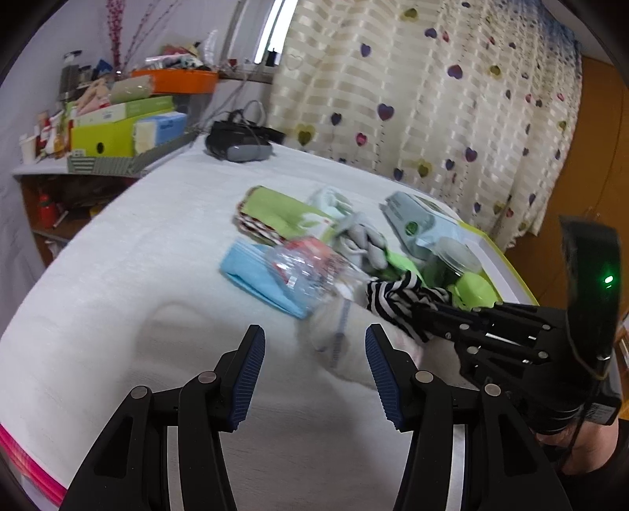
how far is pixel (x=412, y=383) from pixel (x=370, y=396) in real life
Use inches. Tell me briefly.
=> Between pixel (x=370, y=396) and pixel (x=412, y=383), the distance is 4.1 in.
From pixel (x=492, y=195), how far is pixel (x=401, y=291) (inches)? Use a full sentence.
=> The real-world distance between pixel (x=492, y=195) and pixel (x=401, y=291) is approximately 42.0 in.
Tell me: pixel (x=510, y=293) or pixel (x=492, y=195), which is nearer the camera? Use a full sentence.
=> Of pixel (x=510, y=293) and pixel (x=492, y=195), the lower depth value goes to pixel (x=510, y=293).
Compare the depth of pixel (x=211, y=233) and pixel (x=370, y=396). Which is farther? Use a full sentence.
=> Of pixel (x=211, y=233) and pixel (x=370, y=396), the one sitting further away is pixel (x=211, y=233).
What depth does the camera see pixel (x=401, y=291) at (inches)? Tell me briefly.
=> Measured from the camera, pixel (x=401, y=291) is 7.2 in away.
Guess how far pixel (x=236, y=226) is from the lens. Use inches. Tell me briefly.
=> The picture puts pixel (x=236, y=226) at a depth of 10.8 in.
